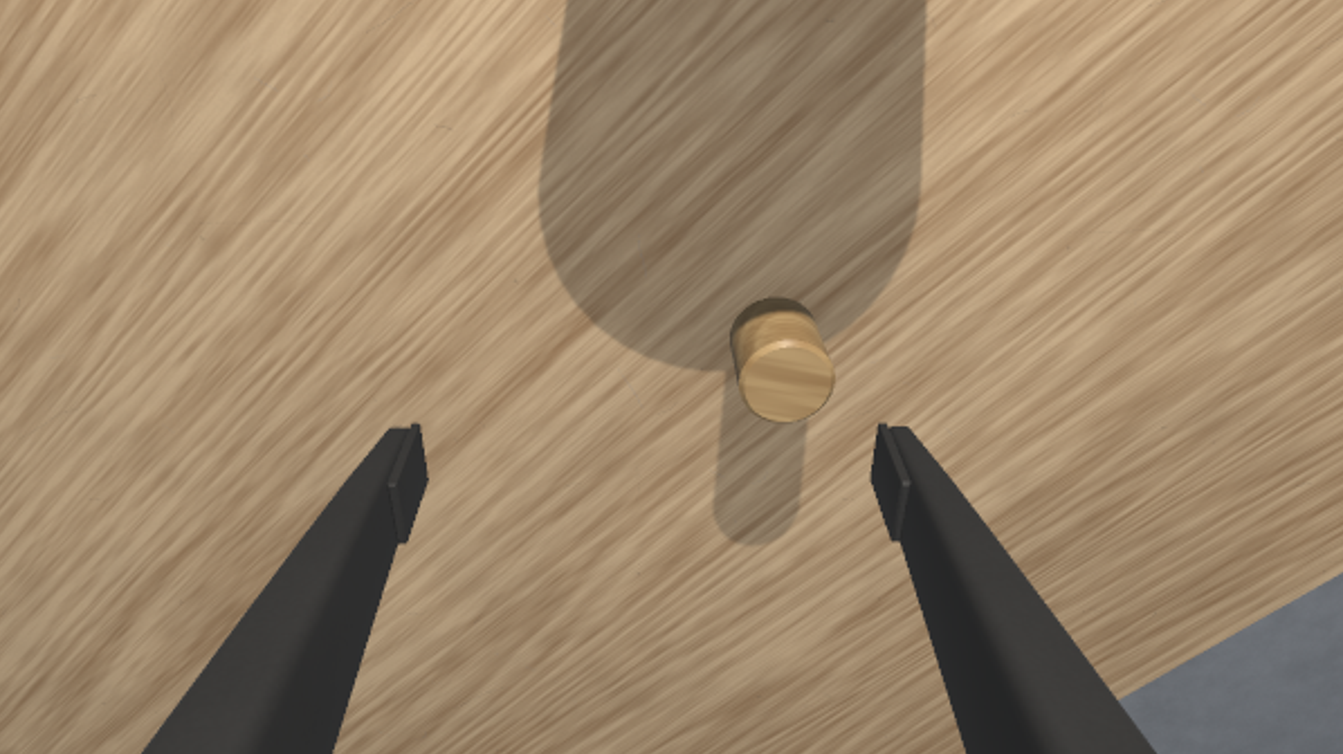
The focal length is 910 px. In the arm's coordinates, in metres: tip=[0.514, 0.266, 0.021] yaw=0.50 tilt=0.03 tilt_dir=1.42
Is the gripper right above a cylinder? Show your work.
Cylinder: pixel (780, 360)
Going straight down, the gripper lands at: (643, 253)
Offset right in the image ≈ 0.036 m
Offset up in the image ≈ -0.019 m
Image right, in the arm's axes = (cos(yaw), sin(yaw)) = (cos(0.50), sin(0.50)) = (0.878, 0.479)
Image up, in the arm's axes = (-sin(yaw), cos(yaw)) = (-0.479, 0.878)
Move = offset right × image right + offset up × image up = 0.036 × (0.878, 0.479) + (-0.019) × (-0.479, 0.878) = (0.041, 0.001) m
Target = tip + move = (0.514, 0.266) + (0.041, 0.001) = (0.555, 0.267) m
Length of the move = √(0.041² + 0.001²) = 0.041 m
Lined up (within 0.02 m)? 0.041 ≥ 0.02, so no
